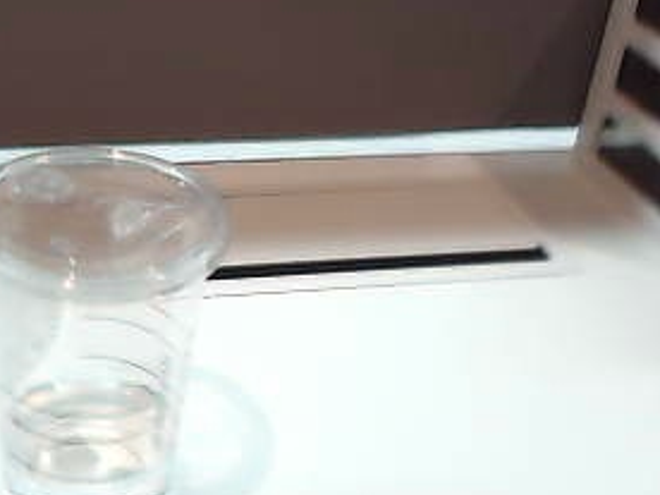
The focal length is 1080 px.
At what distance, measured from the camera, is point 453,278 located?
64.6 cm

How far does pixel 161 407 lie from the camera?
1.297ft

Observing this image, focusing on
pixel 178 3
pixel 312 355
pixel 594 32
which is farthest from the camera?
pixel 594 32

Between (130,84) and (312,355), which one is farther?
(130,84)

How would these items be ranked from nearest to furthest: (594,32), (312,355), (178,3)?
(312,355)
(178,3)
(594,32)

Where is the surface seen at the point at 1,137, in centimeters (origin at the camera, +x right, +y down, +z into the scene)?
(-20.5, -6.8, 65.9)

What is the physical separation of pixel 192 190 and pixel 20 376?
89mm

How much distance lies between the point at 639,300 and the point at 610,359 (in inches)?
2.70

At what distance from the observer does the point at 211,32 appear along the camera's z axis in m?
0.662

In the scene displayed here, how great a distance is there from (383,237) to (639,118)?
192 millimetres

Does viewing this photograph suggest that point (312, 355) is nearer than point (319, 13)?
Yes

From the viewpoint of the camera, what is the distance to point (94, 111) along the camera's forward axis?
2.193 ft

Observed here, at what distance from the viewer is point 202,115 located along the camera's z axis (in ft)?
2.281

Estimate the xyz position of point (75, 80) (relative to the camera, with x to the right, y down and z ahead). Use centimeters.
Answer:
(-15.6, -10.3, 65.2)

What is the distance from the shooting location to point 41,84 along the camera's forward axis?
647mm

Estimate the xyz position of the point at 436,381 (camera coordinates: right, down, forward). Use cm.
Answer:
(5.2, 6.6, 56.1)

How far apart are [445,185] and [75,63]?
26.2 centimetres

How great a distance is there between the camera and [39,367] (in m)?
0.364

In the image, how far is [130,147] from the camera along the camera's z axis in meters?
0.708

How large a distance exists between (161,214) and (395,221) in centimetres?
33.4

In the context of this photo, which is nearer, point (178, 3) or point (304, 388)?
point (304, 388)

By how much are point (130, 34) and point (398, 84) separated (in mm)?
187

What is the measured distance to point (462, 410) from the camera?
546 millimetres
